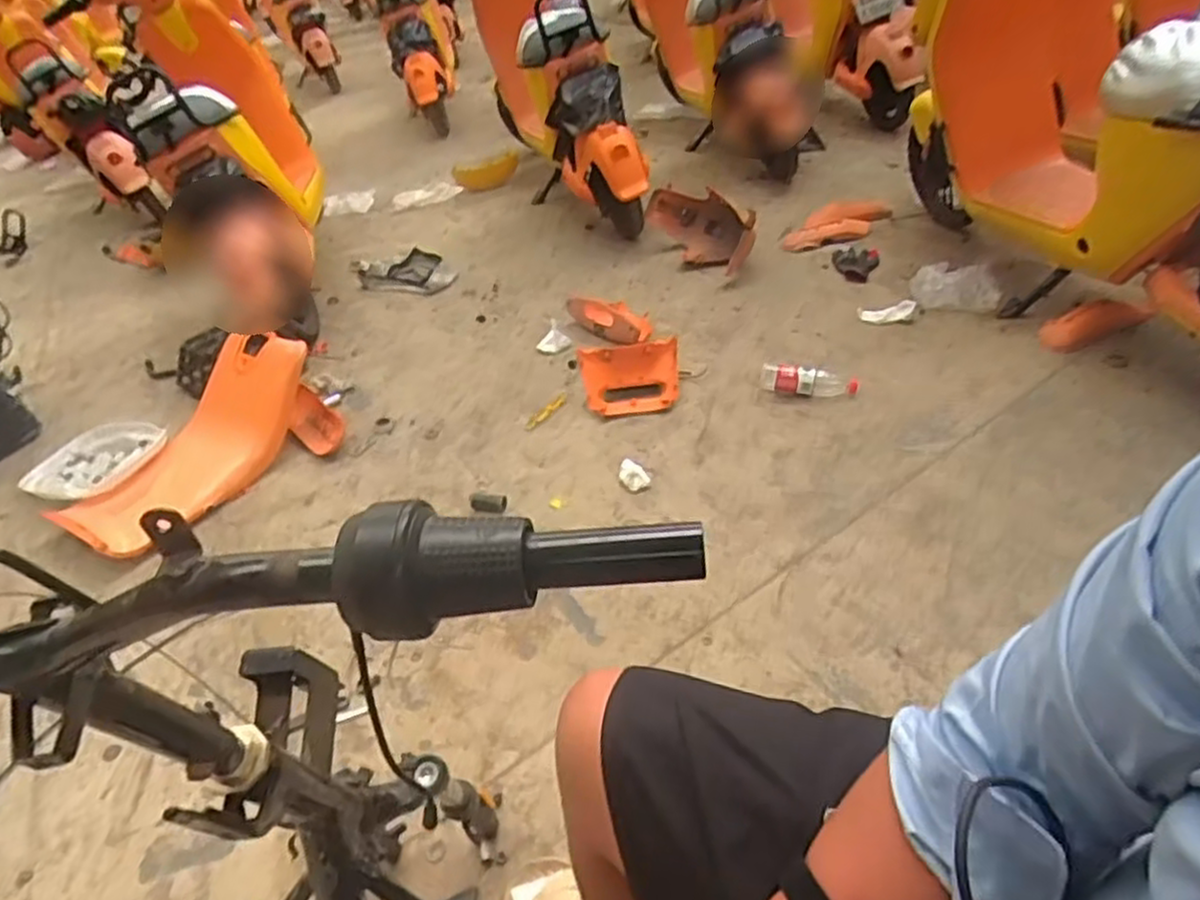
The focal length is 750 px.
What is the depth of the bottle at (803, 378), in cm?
180.4
